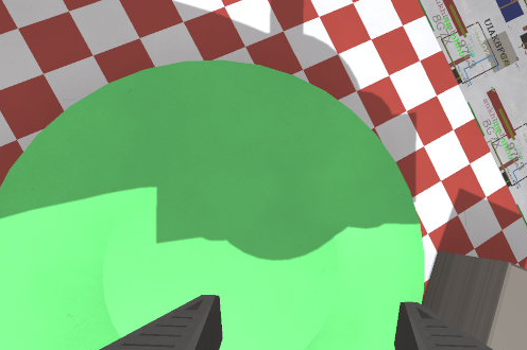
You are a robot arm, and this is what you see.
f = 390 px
What planar nudge makes the fingers point straight at the plate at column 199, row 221 in meters? Count right and up as positive.
=> [-0.051, 0.000]
Lateral offset direction of the cube relative to the TCP: left or right?
=> right
What distance is the point at column 0, row 97 from the robot's fingertips in meters?
=> 0.155
